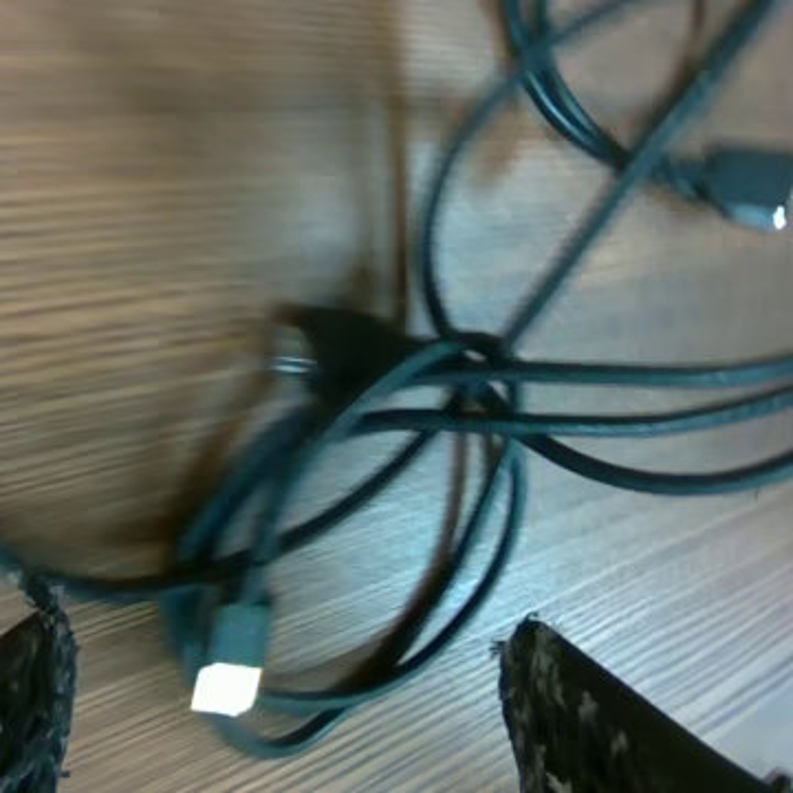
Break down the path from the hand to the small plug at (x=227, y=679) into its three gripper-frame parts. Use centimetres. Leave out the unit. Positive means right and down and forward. (-1.7, +6.5, +5.5)
